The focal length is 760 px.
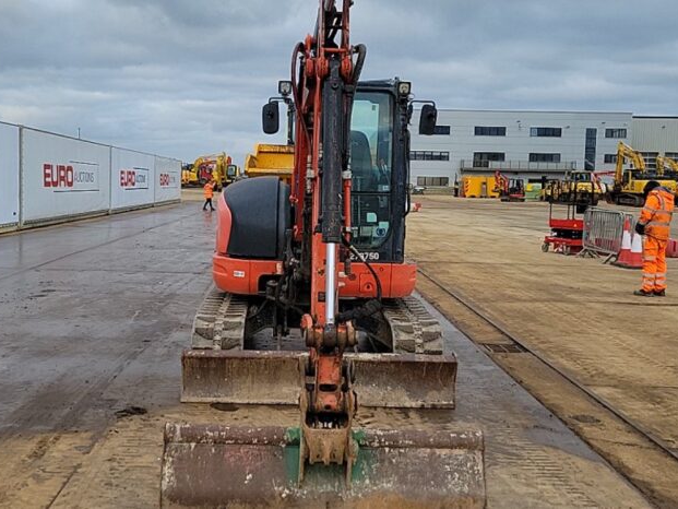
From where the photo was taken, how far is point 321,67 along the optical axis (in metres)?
4.85

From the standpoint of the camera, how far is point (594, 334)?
937 cm

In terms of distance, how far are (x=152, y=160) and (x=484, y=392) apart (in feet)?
123

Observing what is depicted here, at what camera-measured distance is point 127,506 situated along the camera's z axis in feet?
13.7

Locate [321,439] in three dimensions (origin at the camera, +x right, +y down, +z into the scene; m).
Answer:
(-0.08, 0.88, 3.63)

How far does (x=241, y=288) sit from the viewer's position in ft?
22.8

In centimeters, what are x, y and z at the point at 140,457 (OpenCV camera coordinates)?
(-128, 131, 490)

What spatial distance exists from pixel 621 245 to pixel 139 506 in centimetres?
1468

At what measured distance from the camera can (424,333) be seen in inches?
255

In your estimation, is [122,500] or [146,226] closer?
[122,500]

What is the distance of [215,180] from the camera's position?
60.5 meters

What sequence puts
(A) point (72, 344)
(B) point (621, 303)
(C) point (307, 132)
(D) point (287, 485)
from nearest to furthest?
(D) point (287, 485) < (C) point (307, 132) < (A) point (72, 344) < (B) point (621, 303)

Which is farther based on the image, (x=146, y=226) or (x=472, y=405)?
(x=146, y=226)

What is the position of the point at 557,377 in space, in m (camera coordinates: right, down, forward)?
(2.08, 1.17, 7.34)

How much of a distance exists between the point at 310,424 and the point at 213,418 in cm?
216

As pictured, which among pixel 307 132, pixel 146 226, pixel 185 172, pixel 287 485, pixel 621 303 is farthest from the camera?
pixel 185 172

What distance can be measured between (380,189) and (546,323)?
4.08 meters

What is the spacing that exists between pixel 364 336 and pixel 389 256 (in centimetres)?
182

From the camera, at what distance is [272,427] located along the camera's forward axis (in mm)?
3871

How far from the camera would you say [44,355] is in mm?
7414

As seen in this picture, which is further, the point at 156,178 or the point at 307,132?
the point at 156,178

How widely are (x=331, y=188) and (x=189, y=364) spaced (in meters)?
2.23

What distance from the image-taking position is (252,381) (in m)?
5.97
